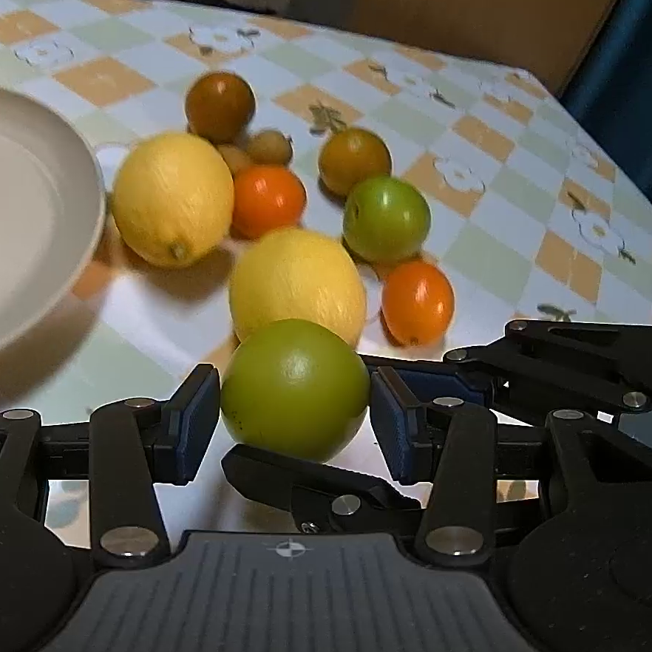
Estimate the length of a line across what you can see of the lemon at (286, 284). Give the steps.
True span: about 5.6 cm
Opposite edges: (230, 281), (365, 290)
Span in the image = sqrt((365 - 230)^2 + (290 - 281)^2) = 135 px
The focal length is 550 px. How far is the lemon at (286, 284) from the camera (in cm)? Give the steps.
Depth = focal length * true span / span in the image = 550 * 5.6 / 135 = 22.8 cm
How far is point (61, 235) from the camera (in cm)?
23.4
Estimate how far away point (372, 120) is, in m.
0.420
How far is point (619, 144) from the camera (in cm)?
64.9
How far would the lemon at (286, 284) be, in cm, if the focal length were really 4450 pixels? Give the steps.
Depth = focal length * true span / span in the image = 4450 * 5.6 / 135 = 184.6 cm
